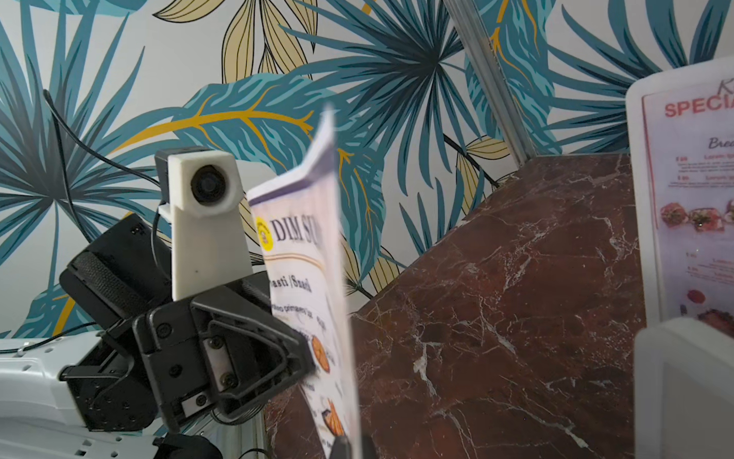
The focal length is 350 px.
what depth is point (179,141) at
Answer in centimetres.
58.3 centimetres
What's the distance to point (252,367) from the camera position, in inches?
7.1 inches
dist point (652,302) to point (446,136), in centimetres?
52.1 centimetres
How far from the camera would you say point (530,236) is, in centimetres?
55.6 centimetres
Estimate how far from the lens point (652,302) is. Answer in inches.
11.9 inches
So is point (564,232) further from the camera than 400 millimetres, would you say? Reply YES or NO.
YES
